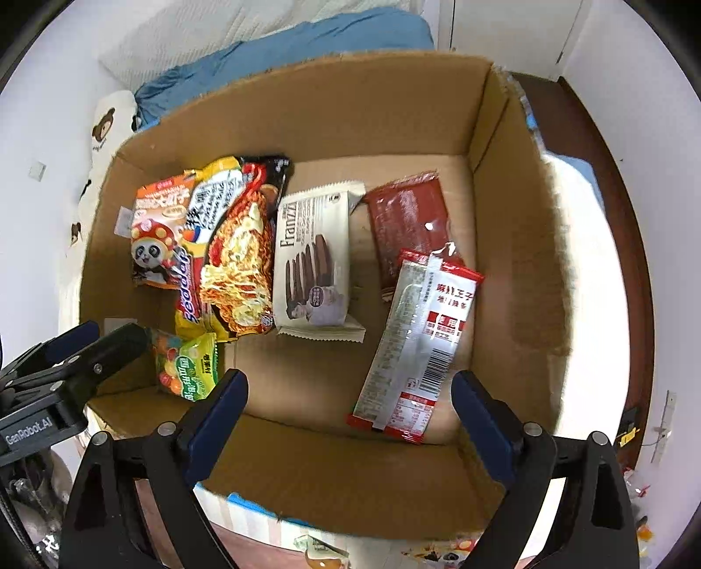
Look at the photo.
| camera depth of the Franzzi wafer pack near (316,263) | 18.4 centimeters |
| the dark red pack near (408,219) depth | 18.8 centimeters |
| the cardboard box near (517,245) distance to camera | 12.3 centimeters |
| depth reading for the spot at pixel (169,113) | 14.2 centimeters |
